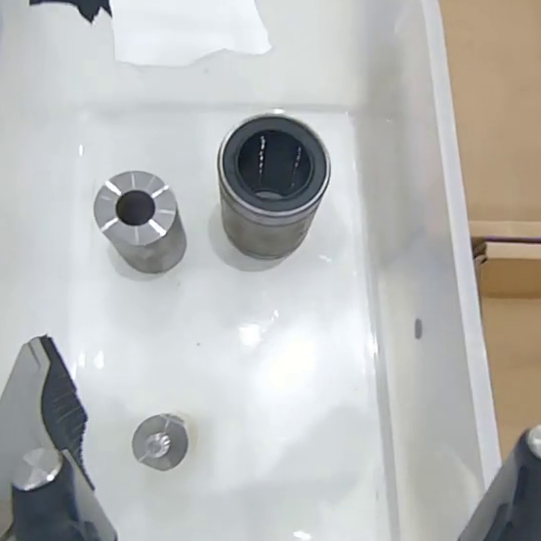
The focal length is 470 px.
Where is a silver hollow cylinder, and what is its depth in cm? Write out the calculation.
Pixel: (134, 206)
Opposite edges: (113, 246), (173, 195)
Apparent size = √((173 − 113)² + (246 − 195)²) = 79 px
Real size ≈ 3.7 cm
Depth = focal length × real size ÷ apparent size = 470 × 3.7 ÷ 79 = 22.0 cm
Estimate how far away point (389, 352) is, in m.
0.273
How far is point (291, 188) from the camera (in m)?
0.246
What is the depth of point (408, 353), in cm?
24.4
